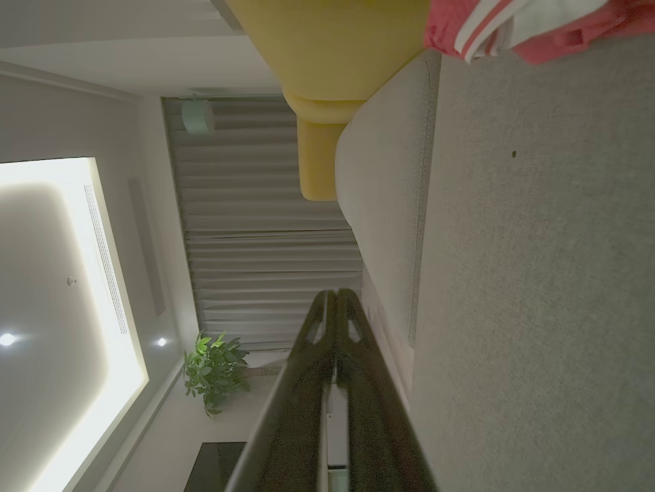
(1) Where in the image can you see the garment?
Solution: column 510, row 24
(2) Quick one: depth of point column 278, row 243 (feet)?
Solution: around 12.6 ft
